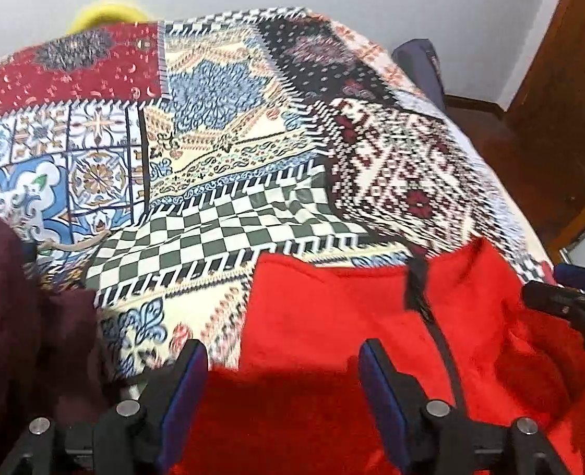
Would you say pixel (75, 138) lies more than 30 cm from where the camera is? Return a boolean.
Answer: False
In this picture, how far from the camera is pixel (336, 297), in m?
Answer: 0.164 m.
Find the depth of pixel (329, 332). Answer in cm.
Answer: 14.8 cm.
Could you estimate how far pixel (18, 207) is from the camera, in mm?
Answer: 177 mm.
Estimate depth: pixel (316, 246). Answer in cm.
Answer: 20.1 cm.
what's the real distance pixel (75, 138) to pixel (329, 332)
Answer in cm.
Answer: 25.1 cm.
